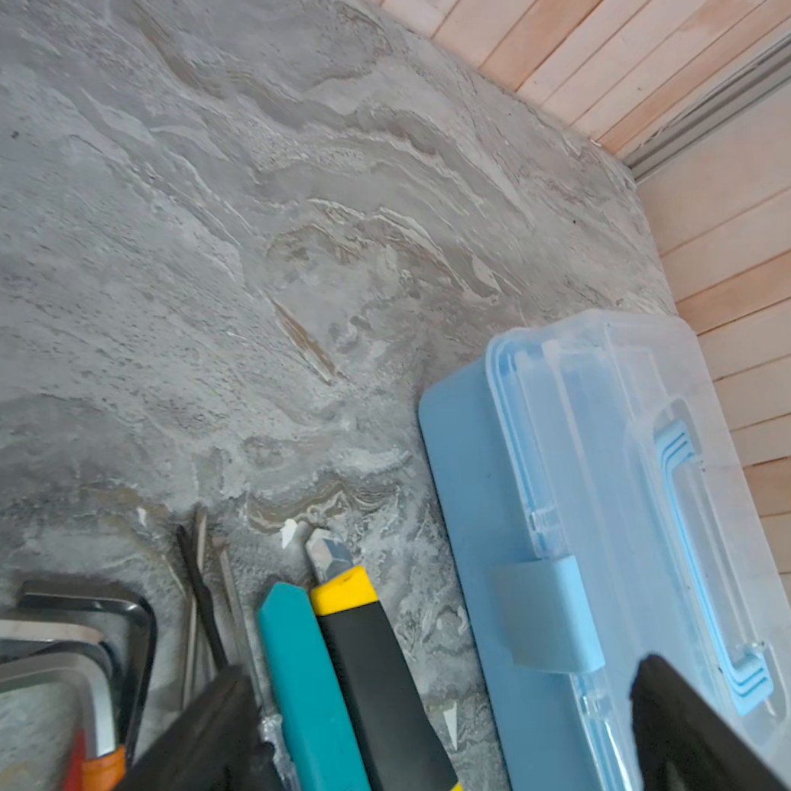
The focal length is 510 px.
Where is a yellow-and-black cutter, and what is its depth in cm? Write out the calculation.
Location: (409, 767)
Edge pixels: (346, 705), (411, 677)
Size in pixels = sqrt((411 - 346)**2 + (705 - 677)**2) = 71 px
Physical size ~ 3.2 cm
Distance = focal length * physical size / size in pixels = 510 * 3.2 / 71 = 23.0 cm
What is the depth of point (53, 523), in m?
0.19
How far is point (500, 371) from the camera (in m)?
0.27
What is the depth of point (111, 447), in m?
0.20
